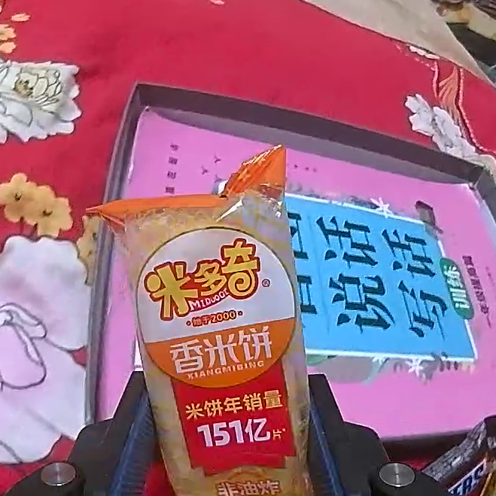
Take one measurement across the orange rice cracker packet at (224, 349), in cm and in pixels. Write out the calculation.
Physical size ~ 3.6 cm
Endpoints: (144, 368), (301, 332)
Size in the image = sqrt((301 - 144)**2 + (368 - 332)**2) = 161 px
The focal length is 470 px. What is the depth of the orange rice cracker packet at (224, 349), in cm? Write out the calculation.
Distance = focal length * physical size / size in the image = 470 * 3.6 / 161 = 10.5 cm
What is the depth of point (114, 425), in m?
0.09
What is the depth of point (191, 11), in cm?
44.4
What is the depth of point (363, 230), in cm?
30.2
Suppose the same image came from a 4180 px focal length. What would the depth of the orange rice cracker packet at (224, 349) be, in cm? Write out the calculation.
Distance = focal length * physical size / size in the image = 4180 * 3.6 / 161 = 93.5 cm
